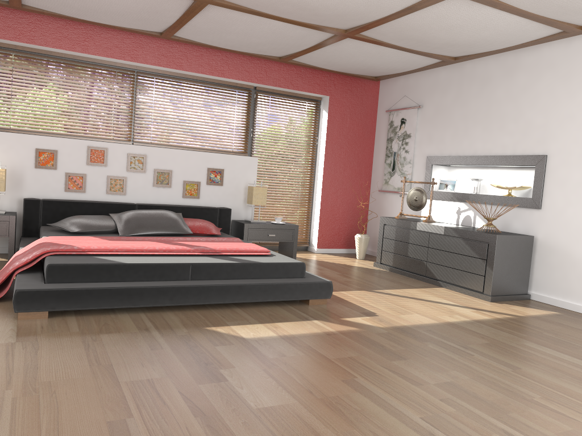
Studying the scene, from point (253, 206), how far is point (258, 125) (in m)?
1.15

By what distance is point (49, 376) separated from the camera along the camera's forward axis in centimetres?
222

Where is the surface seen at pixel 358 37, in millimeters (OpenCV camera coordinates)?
(649, -1730, 4818)

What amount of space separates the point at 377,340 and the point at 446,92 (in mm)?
3783

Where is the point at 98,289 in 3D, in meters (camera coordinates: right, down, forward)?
(-1.20, 0.45, 3.13)

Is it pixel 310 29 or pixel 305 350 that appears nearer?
pixel 305 350

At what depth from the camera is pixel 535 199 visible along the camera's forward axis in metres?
4.78

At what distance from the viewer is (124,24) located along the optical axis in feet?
16.3

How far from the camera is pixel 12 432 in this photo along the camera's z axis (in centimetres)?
173

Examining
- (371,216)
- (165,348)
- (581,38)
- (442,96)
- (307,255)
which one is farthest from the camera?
(371,216)

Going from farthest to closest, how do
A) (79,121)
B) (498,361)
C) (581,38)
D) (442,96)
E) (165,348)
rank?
(442,96) > (79,121) > (581,38) > (498,361) > (165,348)

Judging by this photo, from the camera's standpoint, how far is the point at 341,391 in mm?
2301

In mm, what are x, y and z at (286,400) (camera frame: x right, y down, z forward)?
(-21, 784, 2161)

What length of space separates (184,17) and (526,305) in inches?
160

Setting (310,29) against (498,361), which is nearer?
(498,361)

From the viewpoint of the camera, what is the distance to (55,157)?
5.15 meters

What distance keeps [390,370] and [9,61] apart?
15.9 feet

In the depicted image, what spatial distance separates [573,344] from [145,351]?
2759mm

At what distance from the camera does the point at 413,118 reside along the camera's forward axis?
6349mm

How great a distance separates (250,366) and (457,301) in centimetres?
253

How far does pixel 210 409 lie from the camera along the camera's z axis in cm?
203

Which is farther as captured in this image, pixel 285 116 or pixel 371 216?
pixel 371 216

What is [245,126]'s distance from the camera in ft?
20.9
